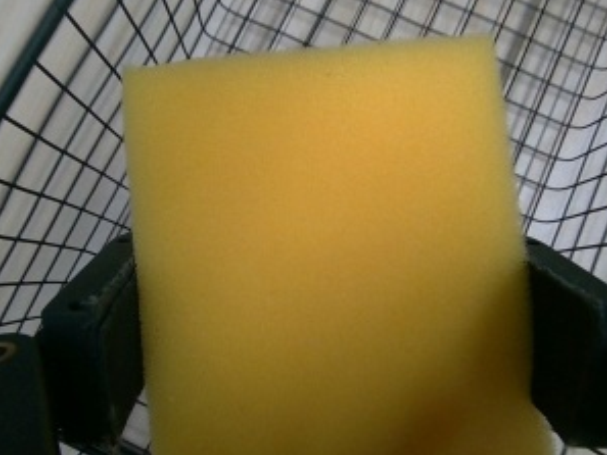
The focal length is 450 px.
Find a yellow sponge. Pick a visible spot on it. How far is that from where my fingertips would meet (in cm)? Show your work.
Where the fingertips would meet: at (319, 254), depth ≈ 11.4 cm
Yellow sponge: at (328, 243), depth ≈ 7.7 cm
Forward = object depth - fingertip depth = 7.7 - 11.4 = -3.7 cm
Right of the fingertips ≈ -0.2 cm
Down from the fingertips ≈ -0.4 cm
Total distance = √(forward² + right² + down²) = √((-3.7)² + (-0.2)² + (-0.4)²) = 3.7 cm
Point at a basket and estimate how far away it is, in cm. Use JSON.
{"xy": [605, 43], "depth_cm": 17.3}
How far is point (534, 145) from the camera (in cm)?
16.7
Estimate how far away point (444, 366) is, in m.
0.08
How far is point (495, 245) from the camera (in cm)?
7.8
